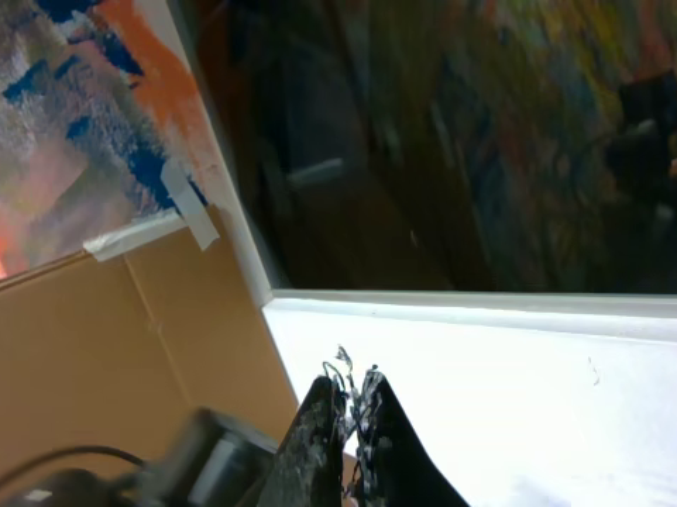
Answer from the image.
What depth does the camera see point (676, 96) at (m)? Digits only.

2.10

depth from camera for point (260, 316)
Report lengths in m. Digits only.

1.04

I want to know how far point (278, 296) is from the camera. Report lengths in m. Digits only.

1.04

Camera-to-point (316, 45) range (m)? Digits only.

1.19

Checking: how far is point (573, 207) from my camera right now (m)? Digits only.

1.92

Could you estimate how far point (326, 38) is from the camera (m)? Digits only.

1.22

